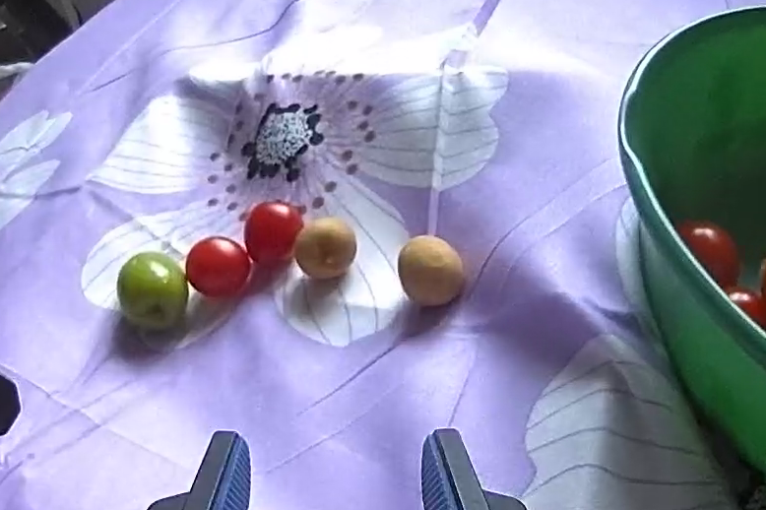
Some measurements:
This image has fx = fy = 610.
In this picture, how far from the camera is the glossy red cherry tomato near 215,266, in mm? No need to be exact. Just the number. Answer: 260
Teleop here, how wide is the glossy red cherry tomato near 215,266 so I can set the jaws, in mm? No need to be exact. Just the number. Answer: 30
